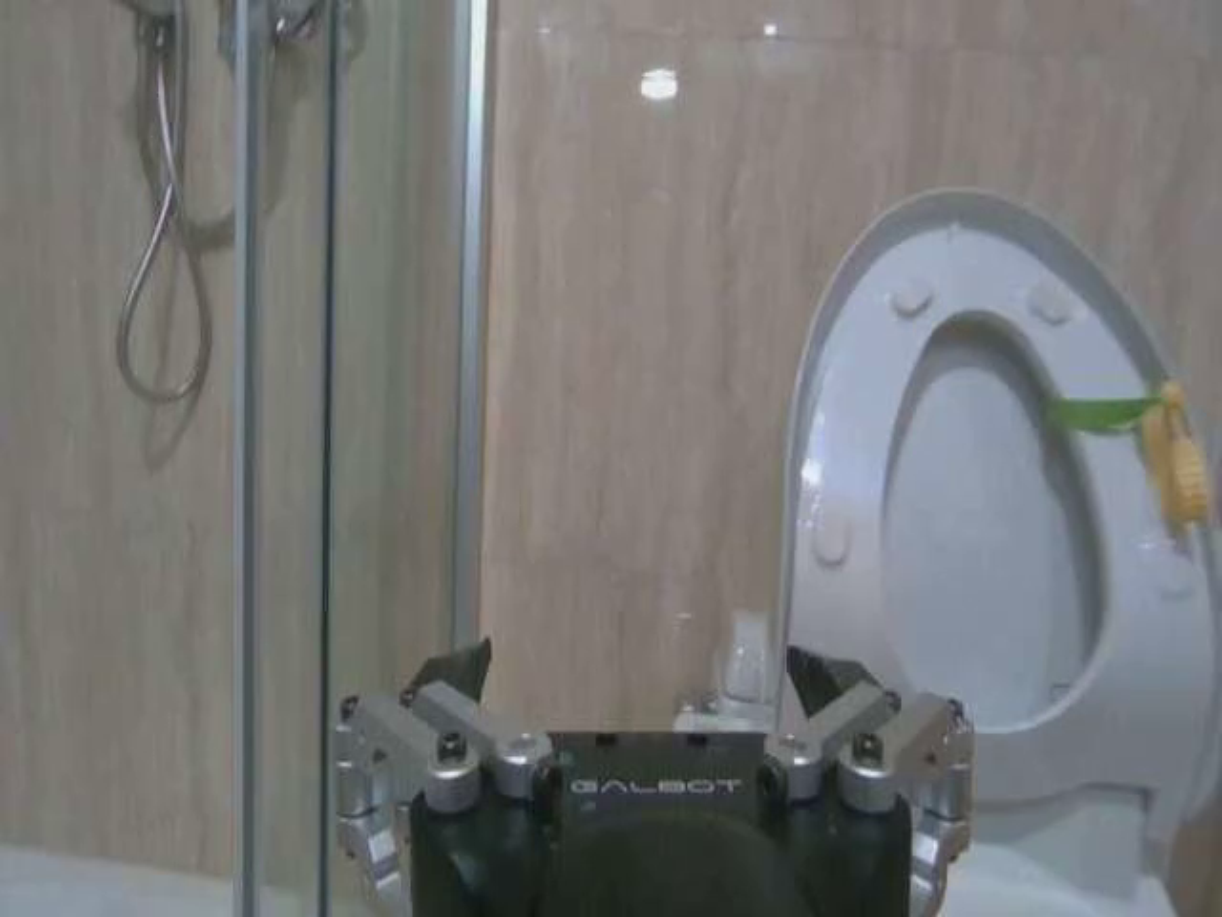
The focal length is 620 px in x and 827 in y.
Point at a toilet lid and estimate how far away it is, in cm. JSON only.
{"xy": [982, 553], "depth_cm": 63.2}
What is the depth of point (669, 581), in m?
0.952
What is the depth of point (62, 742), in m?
0.974
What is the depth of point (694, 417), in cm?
93.9
